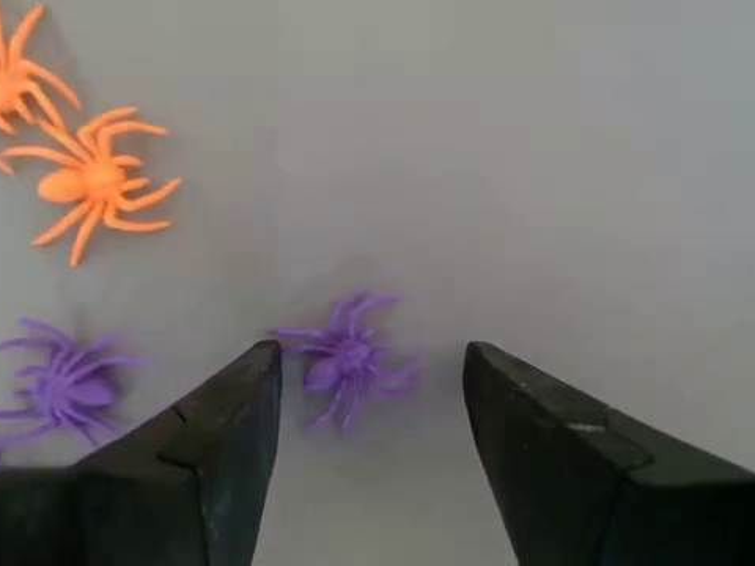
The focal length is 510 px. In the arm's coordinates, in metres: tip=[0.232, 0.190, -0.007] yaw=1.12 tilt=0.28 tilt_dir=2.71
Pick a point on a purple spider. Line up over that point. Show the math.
Purple spider: at (345, 367)
Where the gripper would land: (376, 370)
Error right in the picture ≈ -0.007 m
Error up in the picture ≈ 0.000 m
Picture right, in the arm's axes = (cos(yaw), sin(yaw)) = (cos(1.12), sin(1.12)) = (0.436, 0.900)
Picture up, in the arm's axes = (-sin(yaw), cos(yaw)) = (-0.900, 0.436)
Move = error right * picture right + error up * picture up = -0.007 * (0.436, 0.900) + 0.000 * (-0.900, 0.436) = (-0.003, -0.006) m
Goal = tip + move = (0.232, 0.190) + (-0.003, -0.006) = (0.229, 0.184) m
Length of the move = sqrt((-0.003)^2 + (-0.006)^2) = 0.007 m
Lined up before moving (within 0.02 m)? 0.007 < 0.02, so yes
